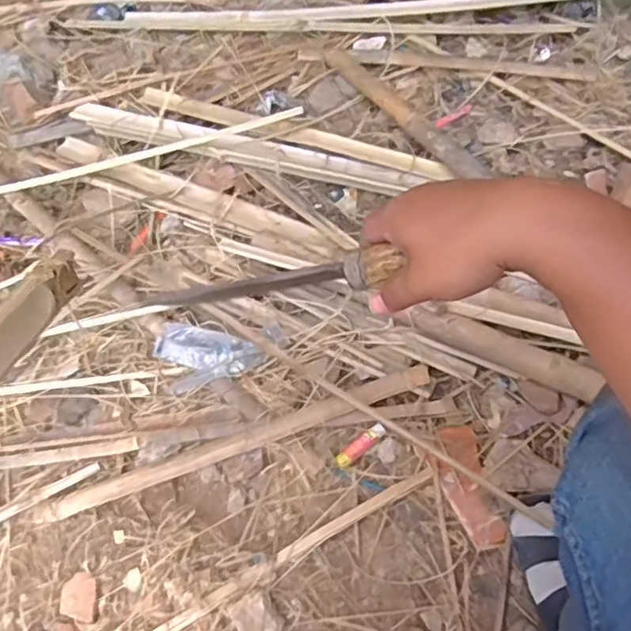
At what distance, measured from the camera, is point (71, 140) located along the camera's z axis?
39.98 inches

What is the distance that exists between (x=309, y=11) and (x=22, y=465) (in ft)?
2.856

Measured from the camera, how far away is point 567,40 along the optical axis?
1.013 meters

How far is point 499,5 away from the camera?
3.501 feet

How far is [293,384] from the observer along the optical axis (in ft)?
2.684

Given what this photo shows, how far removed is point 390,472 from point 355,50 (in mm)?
717

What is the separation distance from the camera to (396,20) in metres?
1.078

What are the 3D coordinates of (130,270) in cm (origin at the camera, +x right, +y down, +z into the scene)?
(-26.9, -6.5, 88.0)

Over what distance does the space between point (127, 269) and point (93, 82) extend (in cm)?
40.1

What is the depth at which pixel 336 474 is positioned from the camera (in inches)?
30.45

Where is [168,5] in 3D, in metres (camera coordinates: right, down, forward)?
(-0.272, -0.572, 1.137)

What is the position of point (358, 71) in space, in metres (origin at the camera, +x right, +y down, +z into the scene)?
(0.069, -0.392, 0.986)

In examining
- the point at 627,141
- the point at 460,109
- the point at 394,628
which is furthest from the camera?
the point at 460,109

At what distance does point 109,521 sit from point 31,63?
2.513 feet

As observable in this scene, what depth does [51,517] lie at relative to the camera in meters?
0.761

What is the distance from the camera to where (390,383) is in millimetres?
775

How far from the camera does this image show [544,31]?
103.2 centimetres

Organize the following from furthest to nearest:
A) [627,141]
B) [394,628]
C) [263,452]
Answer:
[627,141]
[263,452]
[394,628]

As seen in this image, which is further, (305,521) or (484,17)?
(484,17)

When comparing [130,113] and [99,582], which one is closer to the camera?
[99,582]

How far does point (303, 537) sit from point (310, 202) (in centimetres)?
51.1

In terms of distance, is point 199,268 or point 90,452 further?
point 199,268

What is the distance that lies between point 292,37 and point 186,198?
36.8 cm
